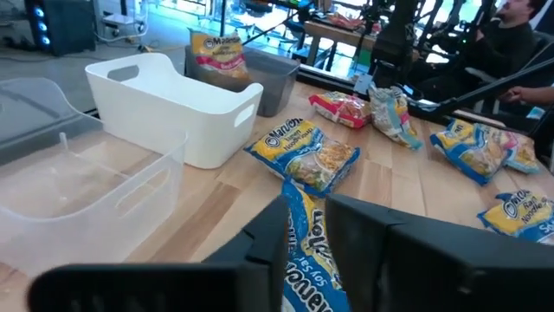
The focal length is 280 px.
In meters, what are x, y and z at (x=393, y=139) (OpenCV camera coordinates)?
(0.216, -0.036, 0.532)

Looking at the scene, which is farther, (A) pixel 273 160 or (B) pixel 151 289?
(A) pixel 273 160

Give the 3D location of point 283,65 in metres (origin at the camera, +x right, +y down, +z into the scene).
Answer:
(0.008, -0.193, 0.579)

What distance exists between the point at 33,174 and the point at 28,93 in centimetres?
8.6

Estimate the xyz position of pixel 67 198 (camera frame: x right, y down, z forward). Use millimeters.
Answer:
(-204, 38, 268)

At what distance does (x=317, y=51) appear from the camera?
7.000ft

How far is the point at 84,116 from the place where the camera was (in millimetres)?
345

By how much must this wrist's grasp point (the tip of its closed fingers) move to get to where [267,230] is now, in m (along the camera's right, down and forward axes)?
(-0.013, 0.000, -0.035)

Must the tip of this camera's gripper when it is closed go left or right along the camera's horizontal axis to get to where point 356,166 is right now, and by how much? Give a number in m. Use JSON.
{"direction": "right", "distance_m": 0.108}

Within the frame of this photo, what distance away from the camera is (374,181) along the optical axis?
408mm

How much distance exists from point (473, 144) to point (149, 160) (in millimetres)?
534

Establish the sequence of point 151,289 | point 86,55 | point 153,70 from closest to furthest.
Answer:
point 151,289 → point 153,70 → point 86,55

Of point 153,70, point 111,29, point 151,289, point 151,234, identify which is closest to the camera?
point 151,289

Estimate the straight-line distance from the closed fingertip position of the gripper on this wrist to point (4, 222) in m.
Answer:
0.186

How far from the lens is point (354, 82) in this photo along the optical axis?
2.502 feet

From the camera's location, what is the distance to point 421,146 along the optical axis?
55.8cm

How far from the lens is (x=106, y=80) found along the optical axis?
1.067 feet

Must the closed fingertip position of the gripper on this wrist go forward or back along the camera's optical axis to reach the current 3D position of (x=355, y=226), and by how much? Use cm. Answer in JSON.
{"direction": "back", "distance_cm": 3.4}

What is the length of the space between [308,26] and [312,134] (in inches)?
72.86

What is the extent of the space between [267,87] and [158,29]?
4.042 m

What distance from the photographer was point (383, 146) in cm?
51.7

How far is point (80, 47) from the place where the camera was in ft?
9.484

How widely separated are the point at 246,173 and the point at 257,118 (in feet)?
0.573

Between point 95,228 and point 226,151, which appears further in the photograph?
point 226,151

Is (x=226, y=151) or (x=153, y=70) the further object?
(x=153, y=70)

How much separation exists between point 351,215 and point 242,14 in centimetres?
451.9

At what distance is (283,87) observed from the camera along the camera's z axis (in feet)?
1.649
